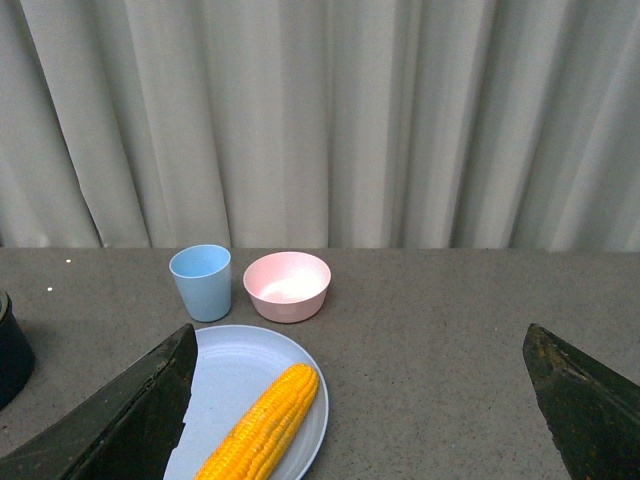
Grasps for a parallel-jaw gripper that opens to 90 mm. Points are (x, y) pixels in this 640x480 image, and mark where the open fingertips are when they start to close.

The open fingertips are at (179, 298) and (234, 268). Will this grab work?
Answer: Yes

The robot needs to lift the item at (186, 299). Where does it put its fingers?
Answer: [[169, 284], [237, 271]]

